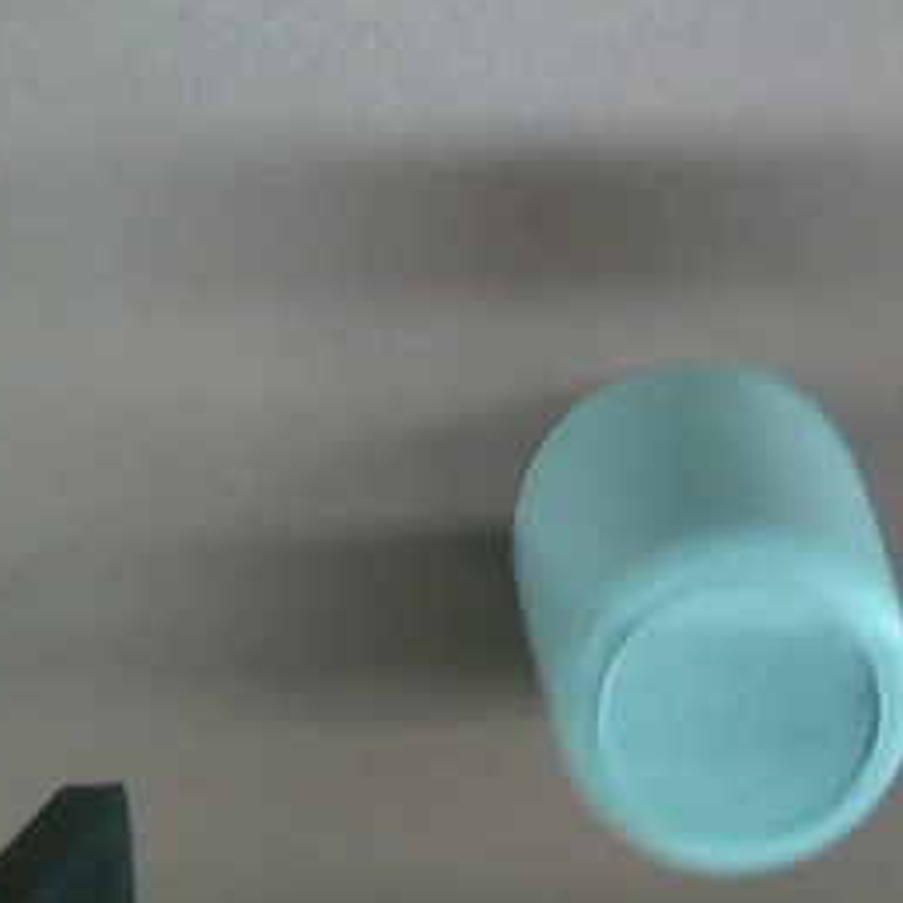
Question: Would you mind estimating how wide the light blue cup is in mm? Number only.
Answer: 58

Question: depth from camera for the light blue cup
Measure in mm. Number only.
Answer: 200

